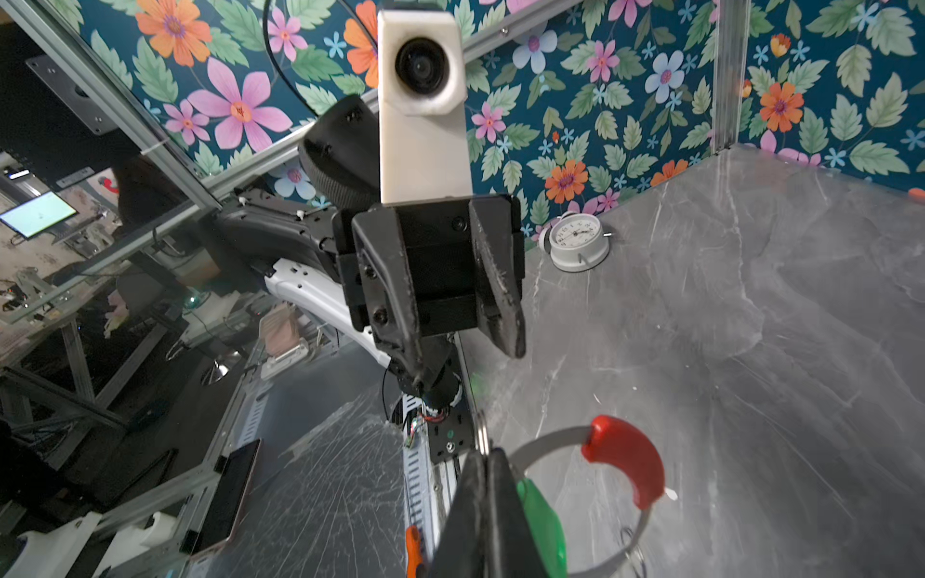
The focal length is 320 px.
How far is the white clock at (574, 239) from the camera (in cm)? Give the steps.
True size ≈ 11.8 cm
Edge pixels: (560, 220), (594, 265)
Apparent size = √((594 − 560)² + (265 − 220)²) = 56 px
Depth = focal length × true size ÷ apparent size = 320 × 11.8 ÷ 56 = 67.4 cm
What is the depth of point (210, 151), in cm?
56.2
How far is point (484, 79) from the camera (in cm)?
60.9
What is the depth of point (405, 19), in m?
0.132
